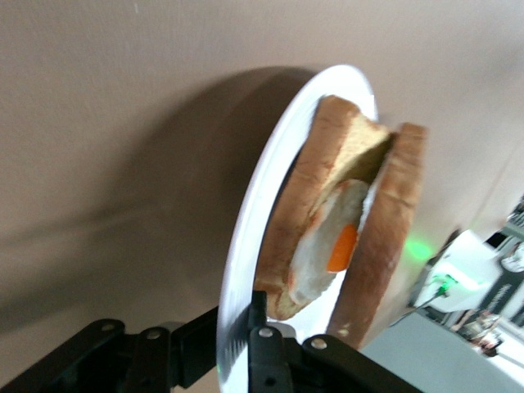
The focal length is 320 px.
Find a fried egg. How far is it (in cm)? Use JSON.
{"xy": [328, 241], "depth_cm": 17.1}
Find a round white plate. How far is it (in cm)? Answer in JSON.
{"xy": [342, 81], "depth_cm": 15.8}
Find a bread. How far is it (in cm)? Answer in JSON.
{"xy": [346, 146], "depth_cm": 15.0}
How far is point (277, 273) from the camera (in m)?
0.155
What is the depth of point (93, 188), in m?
0.145
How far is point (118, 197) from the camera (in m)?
0.154
